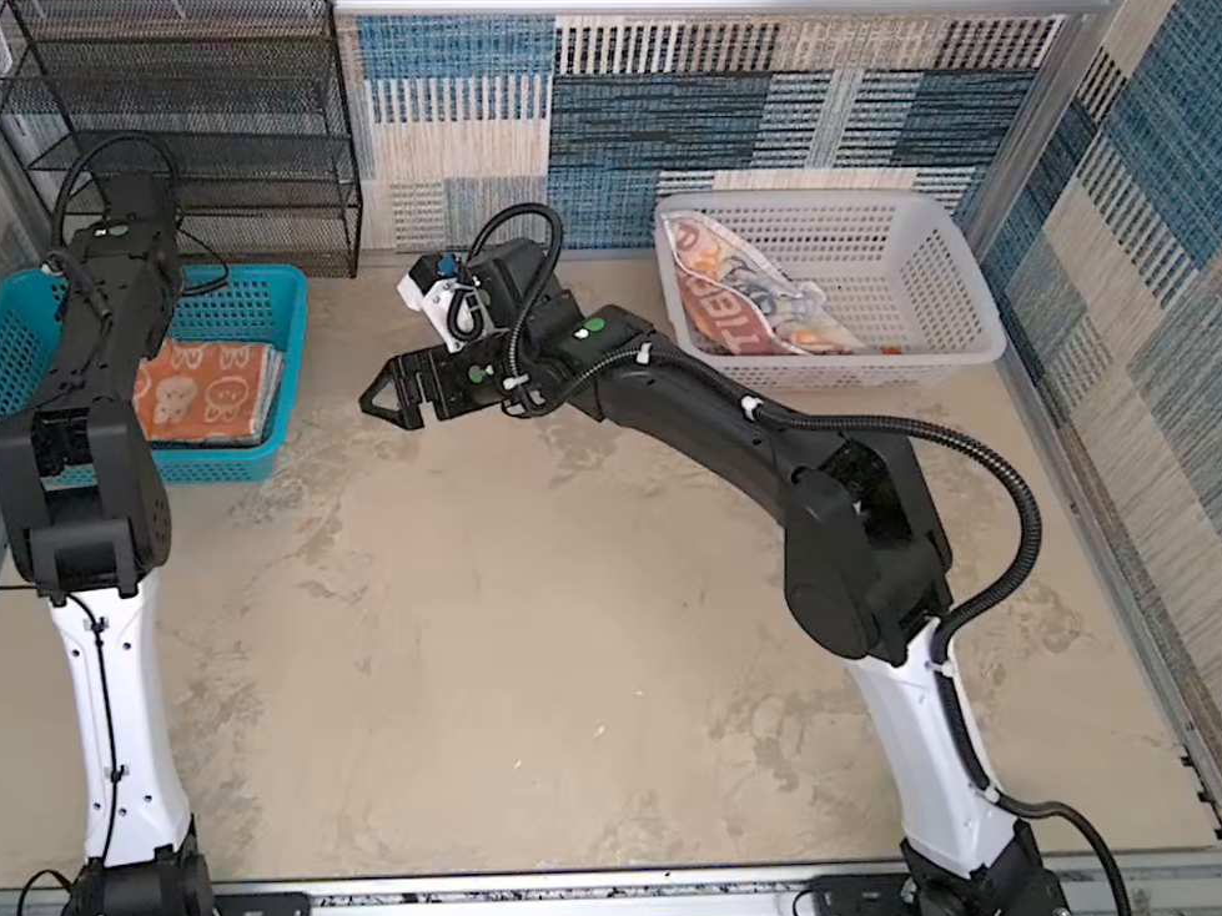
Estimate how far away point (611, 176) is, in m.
1.181
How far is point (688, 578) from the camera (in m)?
0.939
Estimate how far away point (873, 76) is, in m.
1.078
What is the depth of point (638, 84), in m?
1.083
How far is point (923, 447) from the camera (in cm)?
104.3
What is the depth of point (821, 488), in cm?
55.9
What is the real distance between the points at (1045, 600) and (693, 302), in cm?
46.8
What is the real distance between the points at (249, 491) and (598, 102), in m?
0.590
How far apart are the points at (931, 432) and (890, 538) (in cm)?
10.1
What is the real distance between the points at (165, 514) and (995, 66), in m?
0.992
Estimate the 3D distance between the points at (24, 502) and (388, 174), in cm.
66.0
